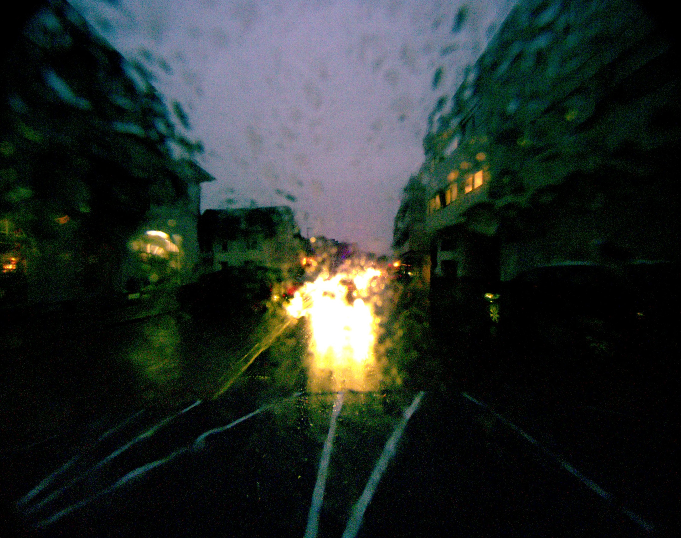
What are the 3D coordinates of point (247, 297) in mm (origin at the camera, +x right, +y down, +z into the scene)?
(-3289, 881, 8297)

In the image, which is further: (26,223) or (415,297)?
(415,297)

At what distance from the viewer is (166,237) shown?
11695 mm

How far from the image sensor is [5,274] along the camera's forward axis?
643 centimetres

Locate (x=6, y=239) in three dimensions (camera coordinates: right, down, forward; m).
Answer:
(-9.40, -0.91, 6.70)

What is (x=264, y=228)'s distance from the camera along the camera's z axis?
29180 mm

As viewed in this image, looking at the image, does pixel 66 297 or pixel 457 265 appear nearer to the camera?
pixel 66 297

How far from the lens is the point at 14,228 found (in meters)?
6.23

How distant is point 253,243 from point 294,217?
687 cm

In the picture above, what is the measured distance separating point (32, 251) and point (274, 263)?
2232cm

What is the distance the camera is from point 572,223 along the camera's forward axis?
766 centimetres

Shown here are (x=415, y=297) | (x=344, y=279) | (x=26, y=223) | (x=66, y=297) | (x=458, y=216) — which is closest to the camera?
(x=26, y=223)

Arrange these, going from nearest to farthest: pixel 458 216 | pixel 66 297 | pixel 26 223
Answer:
pixel 26 223
pixel 66 297
pixel 458 216

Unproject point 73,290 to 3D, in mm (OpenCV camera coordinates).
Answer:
(-8464, 589, 7553)

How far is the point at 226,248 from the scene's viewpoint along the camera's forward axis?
3066 cm

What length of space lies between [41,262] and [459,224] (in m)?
16.8

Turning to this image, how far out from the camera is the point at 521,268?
9.90 meters

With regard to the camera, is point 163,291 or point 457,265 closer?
point 163,291

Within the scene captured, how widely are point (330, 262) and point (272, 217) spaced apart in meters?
23.4

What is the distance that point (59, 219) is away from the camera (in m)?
7.19

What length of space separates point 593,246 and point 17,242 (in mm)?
16303

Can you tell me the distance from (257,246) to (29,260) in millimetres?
27530

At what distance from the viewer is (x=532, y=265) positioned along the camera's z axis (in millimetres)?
9363
